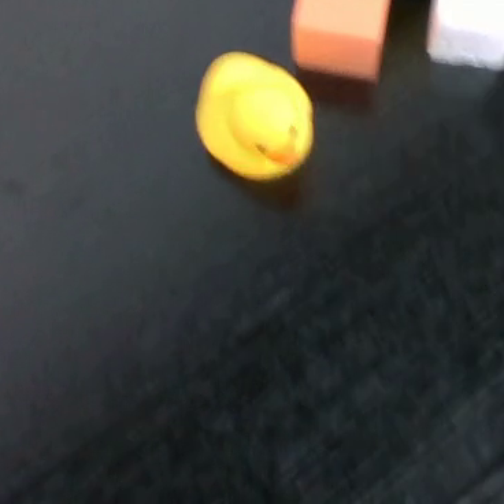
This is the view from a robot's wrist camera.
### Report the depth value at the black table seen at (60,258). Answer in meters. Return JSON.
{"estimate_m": 0.332}

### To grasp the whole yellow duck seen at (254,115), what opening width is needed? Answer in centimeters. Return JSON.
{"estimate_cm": 4.9}

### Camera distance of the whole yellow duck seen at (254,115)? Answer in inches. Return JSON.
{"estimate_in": 12.6}

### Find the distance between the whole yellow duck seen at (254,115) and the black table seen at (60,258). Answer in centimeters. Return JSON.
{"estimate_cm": 9.6}

